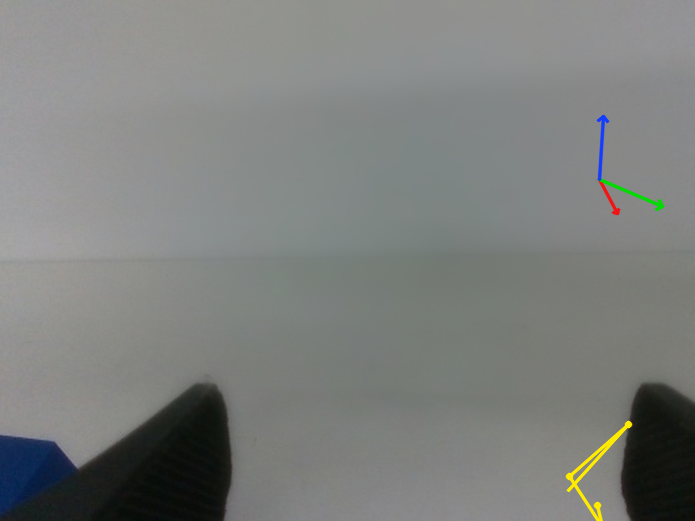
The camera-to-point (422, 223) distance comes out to 0.621m.
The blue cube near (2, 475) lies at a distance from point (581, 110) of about 0.461m.
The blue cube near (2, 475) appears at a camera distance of 0.330m.
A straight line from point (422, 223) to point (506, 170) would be 0.098m long.
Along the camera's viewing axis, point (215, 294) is 0.650m out.
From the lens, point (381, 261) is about 0.648m away.
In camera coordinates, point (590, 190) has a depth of 0.559m.
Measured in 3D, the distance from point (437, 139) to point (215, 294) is 0.264m.
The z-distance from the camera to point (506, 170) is 0.565m.
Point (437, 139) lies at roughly 0.562m from the camera.
